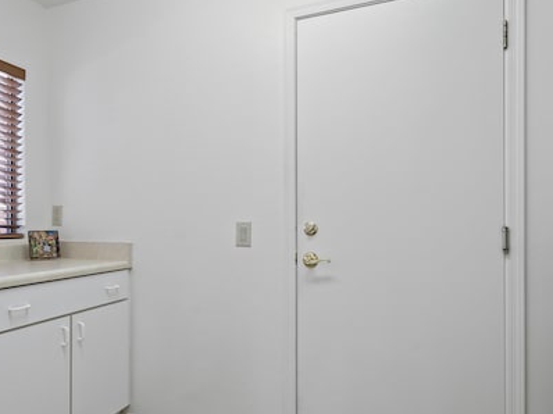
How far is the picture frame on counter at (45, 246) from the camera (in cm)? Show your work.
Endpoints: (27, 244), (60, 244)
Physical span ≈ 18.5 cm
Apparent span = 60 - 27 = 33 px
Focal length ≈ 390 px
Depth = focal length × physical span / apparent span = 390 × 18.5 / 33 = 218.6 cm
